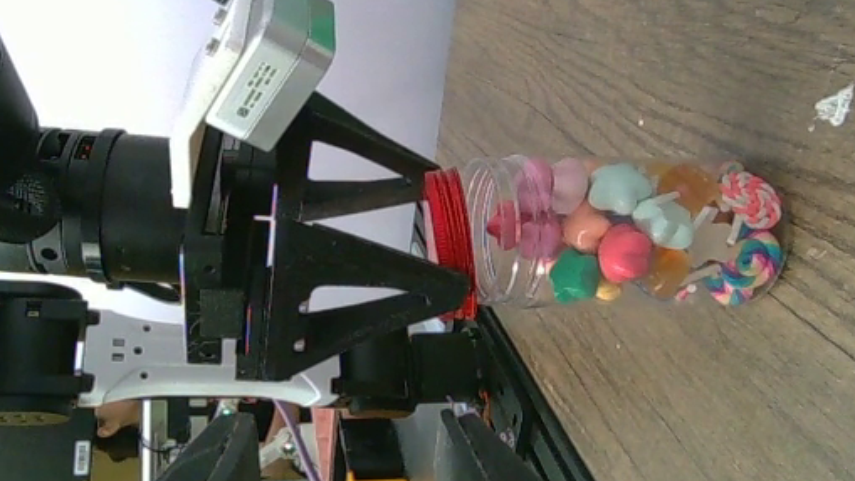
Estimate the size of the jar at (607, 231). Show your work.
Actual span ~ 14.3 cm
Endpoints: (430, 239), (786, 223)
Span in pixels = sqrt((786 - 430)**2 + (239 - 223)**2) = 356 px
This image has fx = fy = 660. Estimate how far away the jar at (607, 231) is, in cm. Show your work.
Depth = focal length * actual span / span in pixels = 660 * 14.3 / 356 = 26.5 cm
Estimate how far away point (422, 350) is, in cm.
56.8
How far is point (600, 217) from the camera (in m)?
0.26
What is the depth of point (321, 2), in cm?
20.3
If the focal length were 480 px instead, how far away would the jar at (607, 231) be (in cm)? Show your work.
Depth = focal length * actual span / span in pixels = 480 * 14.3 / 356 = 19.3 cm
